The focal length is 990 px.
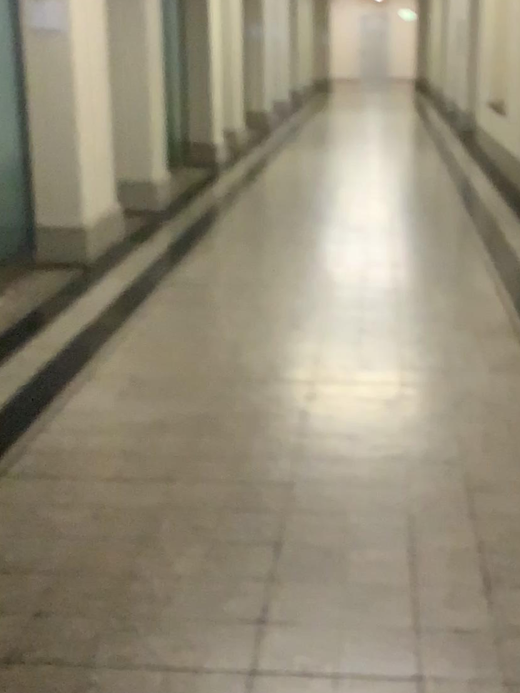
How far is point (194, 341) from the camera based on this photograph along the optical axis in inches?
189

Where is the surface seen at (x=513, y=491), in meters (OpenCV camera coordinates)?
(0.84, 0.48, 3.29)

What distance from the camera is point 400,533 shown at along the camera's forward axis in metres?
3.05

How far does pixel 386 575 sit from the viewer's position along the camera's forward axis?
2824 mm

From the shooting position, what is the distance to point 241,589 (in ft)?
9.13

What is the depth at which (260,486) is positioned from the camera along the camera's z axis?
3376 millimetres

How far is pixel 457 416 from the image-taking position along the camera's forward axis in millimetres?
3909

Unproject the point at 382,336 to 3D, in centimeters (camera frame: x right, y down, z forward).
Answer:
(59, -5, 481)

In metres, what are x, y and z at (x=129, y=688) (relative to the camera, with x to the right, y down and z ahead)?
(-0.30, 0.79, 2.41)

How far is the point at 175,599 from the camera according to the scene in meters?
2.75

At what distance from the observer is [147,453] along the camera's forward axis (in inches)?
144

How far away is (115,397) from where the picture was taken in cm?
416
